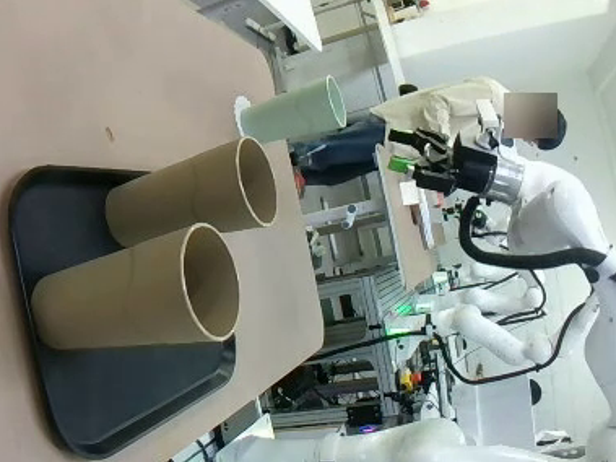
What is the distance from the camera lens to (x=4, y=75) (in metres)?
0.44

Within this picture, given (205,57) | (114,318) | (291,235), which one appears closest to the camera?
(114,318)

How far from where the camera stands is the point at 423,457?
89.4 centimetres

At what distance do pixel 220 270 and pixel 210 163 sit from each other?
0.12 m

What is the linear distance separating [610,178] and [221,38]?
12.729 feet

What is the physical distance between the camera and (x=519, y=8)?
3.45m

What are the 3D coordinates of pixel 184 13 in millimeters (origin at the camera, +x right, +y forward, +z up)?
(-167, 777, 307)

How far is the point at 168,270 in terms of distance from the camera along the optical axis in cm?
39.0

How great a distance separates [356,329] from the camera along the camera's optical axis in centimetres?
271.9

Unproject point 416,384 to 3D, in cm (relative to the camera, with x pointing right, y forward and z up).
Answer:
(51.4, 263.8, -70.2)

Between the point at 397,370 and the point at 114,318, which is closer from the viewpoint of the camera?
the point at 114,318

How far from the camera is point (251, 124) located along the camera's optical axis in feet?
3.02

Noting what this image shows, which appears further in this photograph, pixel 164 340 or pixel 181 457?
pixel 181 457

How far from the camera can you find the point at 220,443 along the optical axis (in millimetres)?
995

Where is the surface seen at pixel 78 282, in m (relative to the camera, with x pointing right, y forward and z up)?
(-0.173, 0.421, -0.037)

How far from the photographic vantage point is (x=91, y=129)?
546 millimetres

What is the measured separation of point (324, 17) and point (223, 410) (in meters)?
3.42

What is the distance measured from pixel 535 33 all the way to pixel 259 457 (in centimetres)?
338.3

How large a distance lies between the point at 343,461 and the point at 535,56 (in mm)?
3531

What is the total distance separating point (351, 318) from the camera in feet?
9.05

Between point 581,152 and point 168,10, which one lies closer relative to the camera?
point 168,10

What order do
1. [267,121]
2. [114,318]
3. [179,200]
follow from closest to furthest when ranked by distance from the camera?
[114,318] → [179,200] → [267,121]

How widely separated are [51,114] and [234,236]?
363 mm
